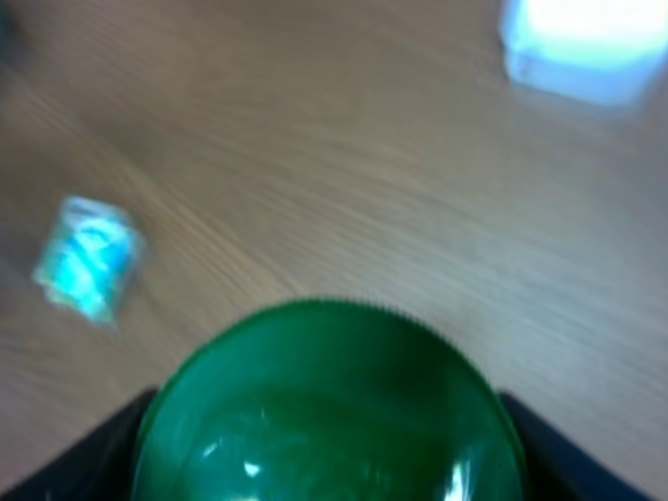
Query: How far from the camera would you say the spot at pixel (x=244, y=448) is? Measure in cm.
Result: Approximately 7.4 centimeters.
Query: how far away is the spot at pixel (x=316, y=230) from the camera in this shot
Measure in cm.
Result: 35.7 centimeters or so.
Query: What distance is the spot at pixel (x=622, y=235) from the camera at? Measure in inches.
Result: 11.9 inches.
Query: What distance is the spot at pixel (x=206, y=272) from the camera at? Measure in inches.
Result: It's roughly 14.6 inches from the lens.
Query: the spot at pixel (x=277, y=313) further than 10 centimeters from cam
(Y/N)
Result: N.
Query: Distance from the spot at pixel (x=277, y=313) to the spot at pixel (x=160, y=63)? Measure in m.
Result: roughly 0.447 meters
